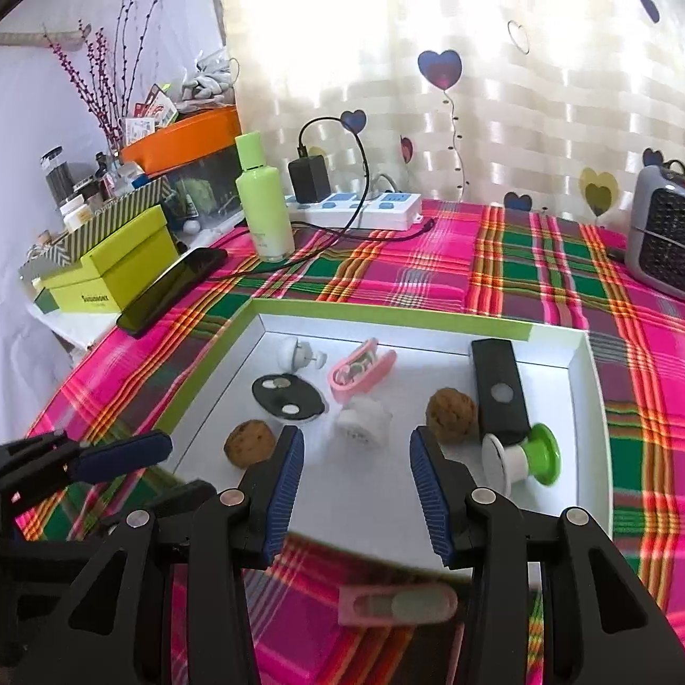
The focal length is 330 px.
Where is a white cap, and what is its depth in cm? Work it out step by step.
Position in the image: (362, 422)
Opposite edges: (342, 408), (388, 431)
Size in the image = sqrt((388 - 342)^2 + (431 - 408)^2) = 51 px
Physical size: about 2.7 cm
Distance from the camera = focal length * physical size / size in the image = 330 * 2.7 / 51 = 17.5 cm
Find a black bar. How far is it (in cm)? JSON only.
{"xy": [501, 390], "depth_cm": 16.3}
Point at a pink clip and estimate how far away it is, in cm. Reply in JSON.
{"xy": [362, 369], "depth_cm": 20.2}
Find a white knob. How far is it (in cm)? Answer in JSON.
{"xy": [293, 353], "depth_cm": 21.3}
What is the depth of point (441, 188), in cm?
44.8
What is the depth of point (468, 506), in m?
0.074
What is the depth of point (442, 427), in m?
0.157
